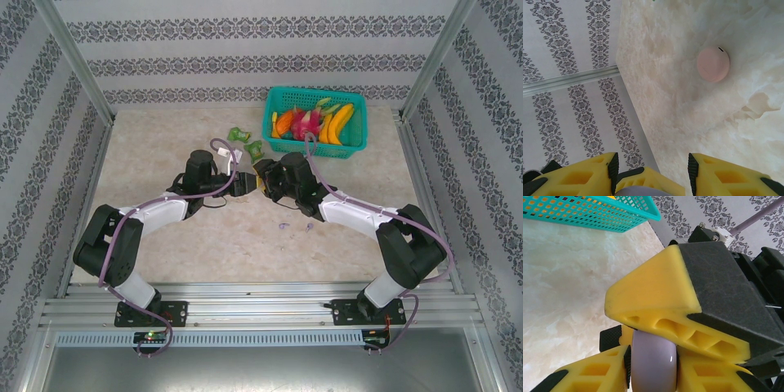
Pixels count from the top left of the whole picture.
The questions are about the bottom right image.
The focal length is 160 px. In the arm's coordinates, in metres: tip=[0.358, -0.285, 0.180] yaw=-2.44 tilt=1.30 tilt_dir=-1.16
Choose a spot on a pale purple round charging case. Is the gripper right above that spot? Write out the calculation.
Pale purple round charging case: pixel (653, 363)
Going straight down, the gripper lands at: (652, 354)
Gap right in the image ≈ -0.017 m
Gap up in the image ≈ -0.013 m
Image right, in the arm's axes = (cos(yaw), sin(yaw)) = (cos(-2.44), sin(-2.44)) = (-0.764, -0.645)
Image up, in the arm's axes = (-sin(yaw), cos(yaw)) = (0.645, -0.764)
Move = gap right * image right + gap up * image up = -0.017 * (-0.764, -0.645) + (-0.013) * (0.645, -0.764) = (0.005, 0.021) m
New position = tip + move = (0.358, -0.285) + (0.005, 0.021) = (0.363, -0.264) m
Distance to move = sqrt(0.005^2 + 0.021^2) = 0.022 m
Lined up (within 0.02 m)? 0.022 >= 0.02, so no
